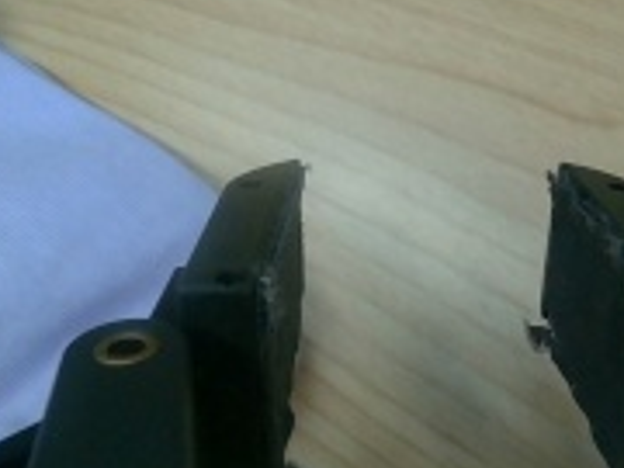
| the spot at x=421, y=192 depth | 0.149 meters |
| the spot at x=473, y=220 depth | 0.144 meters |
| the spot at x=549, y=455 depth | 0.123 meters |
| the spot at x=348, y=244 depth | 0.147 meters |
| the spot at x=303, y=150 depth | 0.159 meters |
